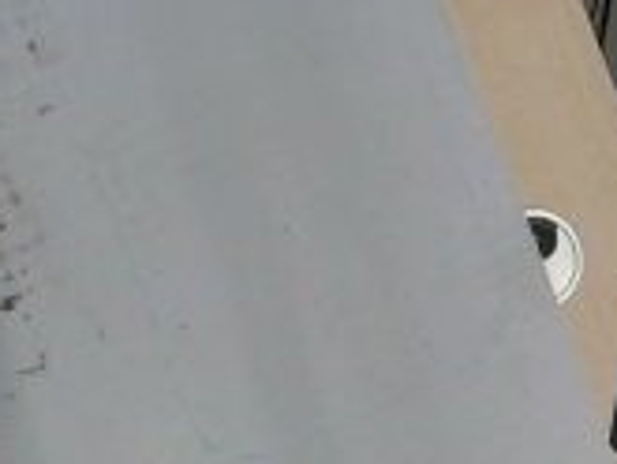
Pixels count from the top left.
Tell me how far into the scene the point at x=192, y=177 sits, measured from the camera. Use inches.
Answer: about 15.9 inches
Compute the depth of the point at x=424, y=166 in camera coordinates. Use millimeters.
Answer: about 437 millimeters
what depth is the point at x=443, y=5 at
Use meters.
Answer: about 0.450 meters
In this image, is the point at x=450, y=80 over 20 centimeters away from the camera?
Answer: yes
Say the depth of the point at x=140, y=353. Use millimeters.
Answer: about 388 millimeters
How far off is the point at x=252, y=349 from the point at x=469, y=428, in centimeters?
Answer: about 12.2 centimeters
